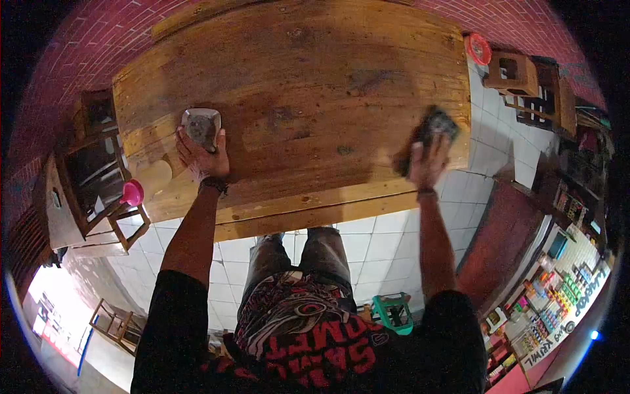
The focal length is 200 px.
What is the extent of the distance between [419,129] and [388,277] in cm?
170.0

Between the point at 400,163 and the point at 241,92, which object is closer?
the point at 241,92

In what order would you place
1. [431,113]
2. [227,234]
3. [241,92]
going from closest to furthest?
[241,92], [431,113], [227,234]

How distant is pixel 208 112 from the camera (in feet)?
1.288

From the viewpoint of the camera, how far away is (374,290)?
1.923m

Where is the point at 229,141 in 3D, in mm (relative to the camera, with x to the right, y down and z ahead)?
(-199, -152, 434)

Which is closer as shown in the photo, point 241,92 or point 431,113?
point 241,92

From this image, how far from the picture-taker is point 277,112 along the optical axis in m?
0.425

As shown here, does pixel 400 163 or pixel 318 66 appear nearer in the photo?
pixel 318 66

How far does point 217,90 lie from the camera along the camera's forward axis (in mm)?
378

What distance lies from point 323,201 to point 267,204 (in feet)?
0.737

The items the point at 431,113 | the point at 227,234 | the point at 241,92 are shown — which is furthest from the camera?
the point at 227,234

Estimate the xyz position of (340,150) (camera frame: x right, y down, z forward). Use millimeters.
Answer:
(67, -134, 482)

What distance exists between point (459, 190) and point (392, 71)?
1532 millimetres

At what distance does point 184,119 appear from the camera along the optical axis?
0.384 meters

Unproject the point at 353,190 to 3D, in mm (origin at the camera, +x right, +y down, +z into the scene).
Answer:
(161, -58, 793)

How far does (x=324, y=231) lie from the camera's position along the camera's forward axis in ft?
3.030

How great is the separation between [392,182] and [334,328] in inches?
25.93

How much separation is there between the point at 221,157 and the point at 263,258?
458 mm

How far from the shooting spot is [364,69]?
0.401 meters

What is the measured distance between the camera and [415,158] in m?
0.497

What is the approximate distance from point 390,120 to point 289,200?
1.599ft

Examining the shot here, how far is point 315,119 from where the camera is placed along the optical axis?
44.3 centimetres
